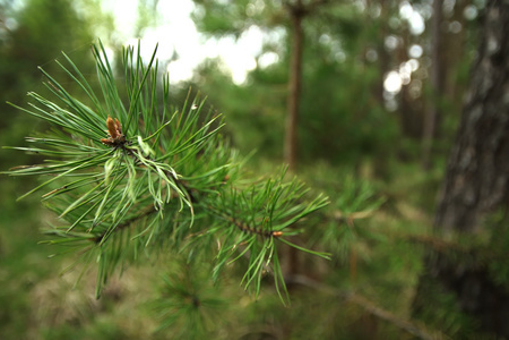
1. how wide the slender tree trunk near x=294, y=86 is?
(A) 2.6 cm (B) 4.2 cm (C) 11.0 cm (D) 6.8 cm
(D)
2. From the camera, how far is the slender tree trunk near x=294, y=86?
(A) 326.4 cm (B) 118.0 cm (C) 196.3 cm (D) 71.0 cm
(C)
